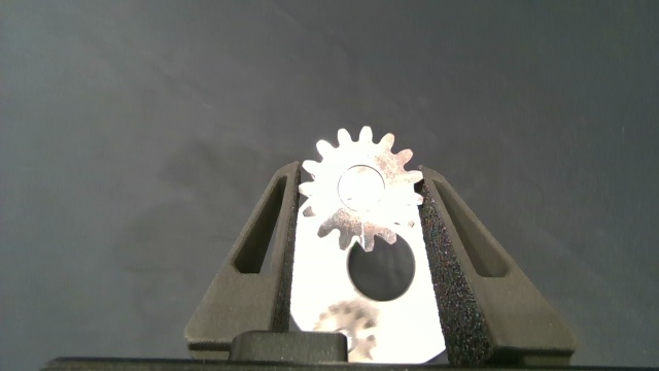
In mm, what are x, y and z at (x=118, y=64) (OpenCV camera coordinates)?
(-182, -105, 287)

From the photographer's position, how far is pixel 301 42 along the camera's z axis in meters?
0.295

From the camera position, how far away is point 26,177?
10.23 inches

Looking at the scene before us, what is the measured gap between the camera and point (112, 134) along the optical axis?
270mm

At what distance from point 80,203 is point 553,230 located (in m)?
0.364

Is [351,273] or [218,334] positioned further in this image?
[351,273]

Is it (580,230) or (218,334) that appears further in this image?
(580,230)

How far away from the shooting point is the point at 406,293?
0.235 m

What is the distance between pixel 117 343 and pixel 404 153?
0.790 feet

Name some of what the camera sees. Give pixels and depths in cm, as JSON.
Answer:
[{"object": "disc", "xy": [409, 308], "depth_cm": 23.2}]

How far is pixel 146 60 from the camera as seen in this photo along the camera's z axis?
0.289 m

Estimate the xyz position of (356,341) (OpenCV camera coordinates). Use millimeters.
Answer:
(19, 106, 225)

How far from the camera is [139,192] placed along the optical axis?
0.258 metres

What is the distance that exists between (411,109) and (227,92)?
15.5 centimetres

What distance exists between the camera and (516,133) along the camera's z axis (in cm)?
27.5

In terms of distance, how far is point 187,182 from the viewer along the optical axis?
26.0 centimetres

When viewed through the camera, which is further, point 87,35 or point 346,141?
point 87,35

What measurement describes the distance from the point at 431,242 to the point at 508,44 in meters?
0.273
